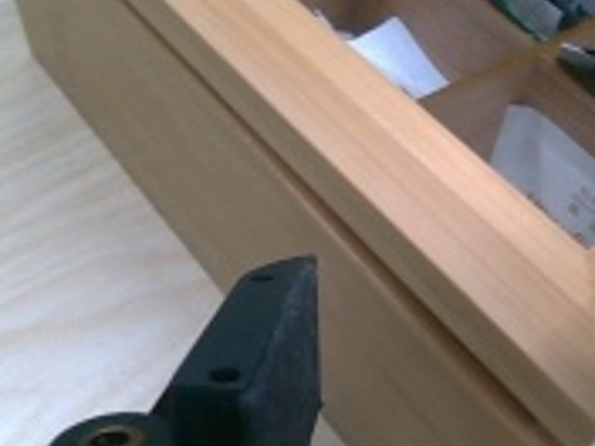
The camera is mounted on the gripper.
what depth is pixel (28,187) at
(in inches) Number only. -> 9.7
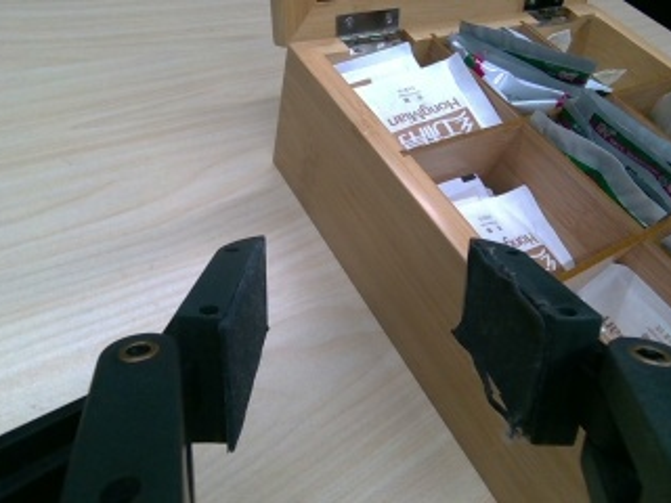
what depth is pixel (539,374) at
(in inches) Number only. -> 2.9
